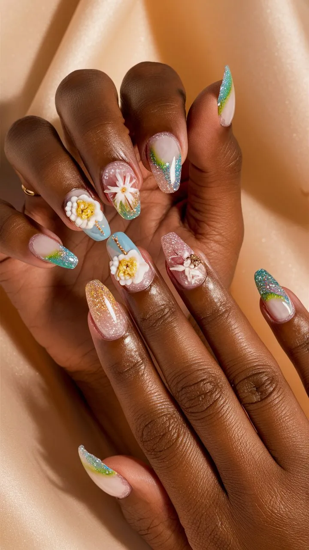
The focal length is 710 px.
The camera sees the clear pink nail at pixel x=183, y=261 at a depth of 9 inches.
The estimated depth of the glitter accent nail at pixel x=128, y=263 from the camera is 9 inches.
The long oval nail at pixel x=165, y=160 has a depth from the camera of 9 inches.
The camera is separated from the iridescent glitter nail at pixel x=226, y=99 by 9 inches.
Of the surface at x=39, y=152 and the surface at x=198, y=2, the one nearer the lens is the surface at x=39, y=152.
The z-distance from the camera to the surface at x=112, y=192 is 9 inches.
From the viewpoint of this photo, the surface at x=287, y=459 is 9 inches away.
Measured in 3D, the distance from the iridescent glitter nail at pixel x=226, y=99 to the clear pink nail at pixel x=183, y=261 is 2 inches.
